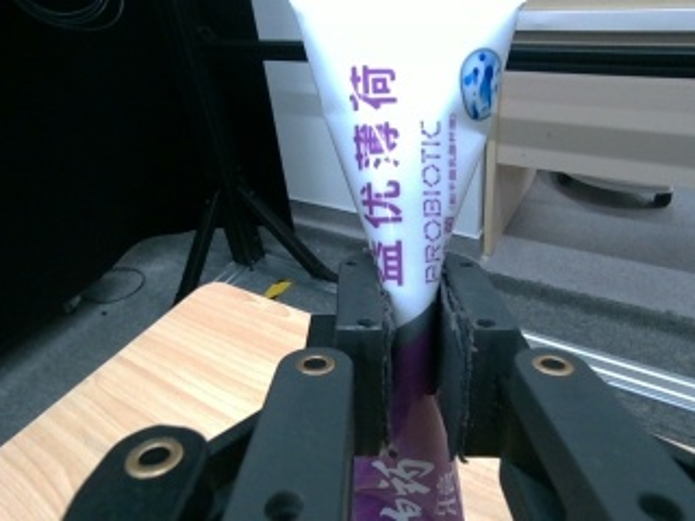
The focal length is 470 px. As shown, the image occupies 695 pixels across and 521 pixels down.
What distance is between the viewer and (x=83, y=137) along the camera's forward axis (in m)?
1.320

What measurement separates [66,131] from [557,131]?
1.278m

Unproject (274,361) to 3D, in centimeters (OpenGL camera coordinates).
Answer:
(-6.8, -9.6, -44.9)

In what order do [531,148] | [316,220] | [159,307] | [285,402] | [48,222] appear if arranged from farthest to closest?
[316,220]
[159,307]
[48,222]
[531,148]
[285,402]

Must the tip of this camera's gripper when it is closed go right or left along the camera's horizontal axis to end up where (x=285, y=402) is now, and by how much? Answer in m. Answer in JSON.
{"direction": "left", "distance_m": 0.021}

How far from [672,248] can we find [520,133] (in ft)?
2.029

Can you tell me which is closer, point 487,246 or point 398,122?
point 398,122

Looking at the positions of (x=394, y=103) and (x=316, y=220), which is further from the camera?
(x=316, y=220)

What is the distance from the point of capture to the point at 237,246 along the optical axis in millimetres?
1593

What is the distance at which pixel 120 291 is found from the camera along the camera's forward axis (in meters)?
1.649

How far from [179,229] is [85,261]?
33.8cm

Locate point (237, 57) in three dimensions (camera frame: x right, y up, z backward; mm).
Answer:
(-271, 504, -1176)

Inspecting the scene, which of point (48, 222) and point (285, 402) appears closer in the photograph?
point (285, 402)

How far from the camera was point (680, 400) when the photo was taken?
975 mm

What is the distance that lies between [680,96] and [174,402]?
1.139m

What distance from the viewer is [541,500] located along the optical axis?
0.064 meters

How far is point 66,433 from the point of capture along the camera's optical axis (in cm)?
41.7

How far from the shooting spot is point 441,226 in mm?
84

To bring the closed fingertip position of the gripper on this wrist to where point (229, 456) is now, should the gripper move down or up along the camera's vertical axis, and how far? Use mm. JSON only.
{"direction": "down", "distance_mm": 21}

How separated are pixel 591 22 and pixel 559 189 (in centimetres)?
89.1

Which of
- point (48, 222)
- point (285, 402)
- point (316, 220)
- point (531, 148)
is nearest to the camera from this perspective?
point (285, 402)

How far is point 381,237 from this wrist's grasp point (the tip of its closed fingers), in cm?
3.0

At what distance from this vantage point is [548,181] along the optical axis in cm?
176.4

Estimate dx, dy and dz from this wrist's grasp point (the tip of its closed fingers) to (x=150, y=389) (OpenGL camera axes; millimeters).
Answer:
(-195, -114, -332)

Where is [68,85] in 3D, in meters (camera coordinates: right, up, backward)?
(-0.718, 0.451, -1.234)

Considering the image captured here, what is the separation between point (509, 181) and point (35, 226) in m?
1.371

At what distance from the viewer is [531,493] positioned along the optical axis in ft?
0.217
